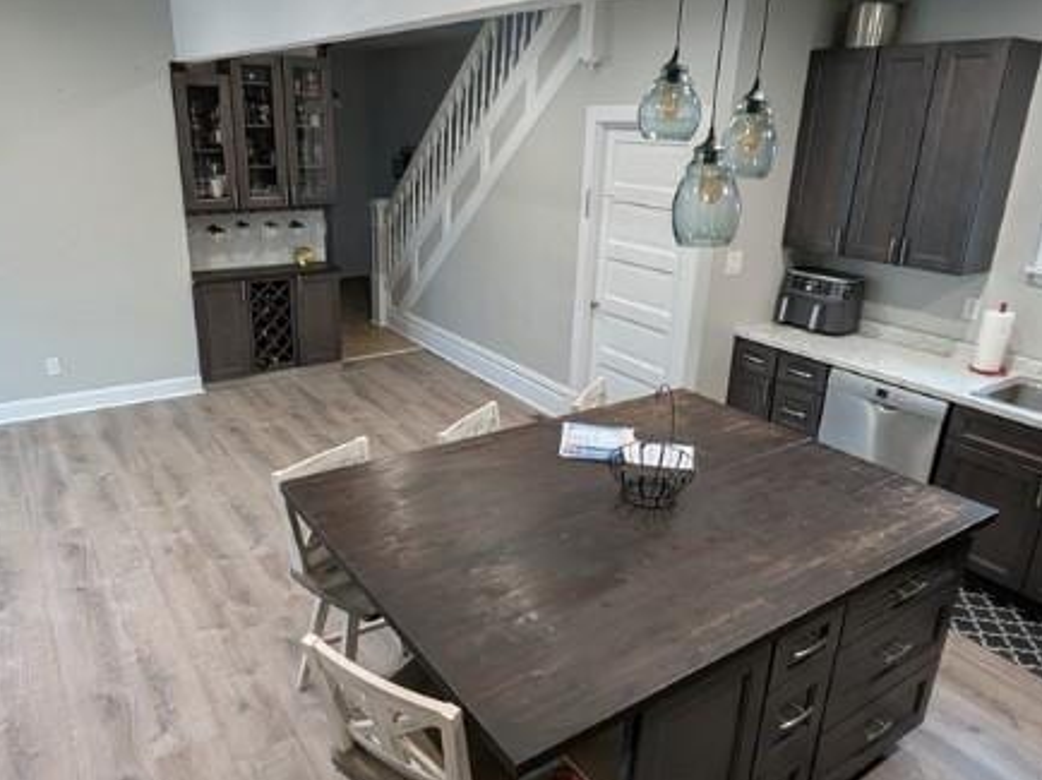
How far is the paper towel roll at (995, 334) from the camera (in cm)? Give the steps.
Edges: (1000, 300), (985, 376)
Actual span ≈ 36.7 cm
Span in the image = √((1000 - 985)² + (376 - 300)²) = 77 px
Focal length ≈ 740 px
Distance from the camera = focal length × actual span / span in the image = 740 × 36.7 / 77 = 352.7 cm
